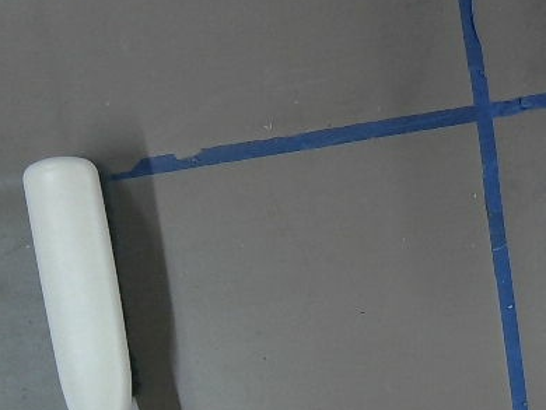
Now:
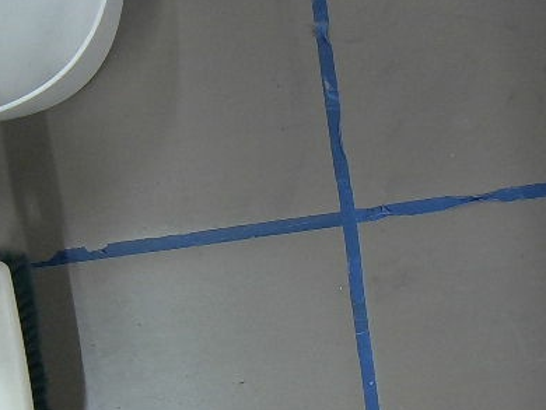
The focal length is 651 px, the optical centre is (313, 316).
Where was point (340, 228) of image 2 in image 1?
[474, 125]
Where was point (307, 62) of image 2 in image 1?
out of view
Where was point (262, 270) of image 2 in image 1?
[384, 177]
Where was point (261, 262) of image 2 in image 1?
[382, 167]
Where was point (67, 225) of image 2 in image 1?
[152, 129]
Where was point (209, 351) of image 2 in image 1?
[323, 276]
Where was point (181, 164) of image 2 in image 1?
[287, 51]
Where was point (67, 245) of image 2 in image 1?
[152, 152]
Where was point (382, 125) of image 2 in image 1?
[520, 3]
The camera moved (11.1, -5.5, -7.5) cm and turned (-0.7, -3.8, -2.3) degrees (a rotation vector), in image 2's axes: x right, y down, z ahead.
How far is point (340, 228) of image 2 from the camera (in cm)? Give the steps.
Match in image 1: (474, 125)
Lens distortion: small
Without the rotation = (474, 125) rotated by (0.7, 3.8, 2.3) degrees = (529, 120)
Parallax in x = 529 - 340 = 189 px
Pixels from centre = 529 - 313 = 216 px
Depth = (focal length * move right - pixels from centre * move ahead) / parallax = (651 * 11.1 - 216 * (-7.5)) / 189 = (7226.1 - (-1620)) / 189 = 8846.1 / 189 = 46.8 cm
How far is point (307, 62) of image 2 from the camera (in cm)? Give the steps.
Match in image 1: out of view, so can't triangulate
Depth by eye ≈ 45.3 cm
